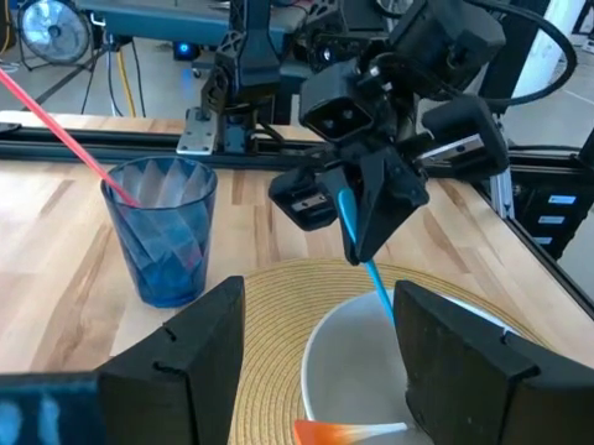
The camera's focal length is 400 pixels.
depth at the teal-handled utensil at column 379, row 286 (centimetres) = 30.5
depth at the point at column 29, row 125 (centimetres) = 61.0
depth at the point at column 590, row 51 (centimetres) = 457.3
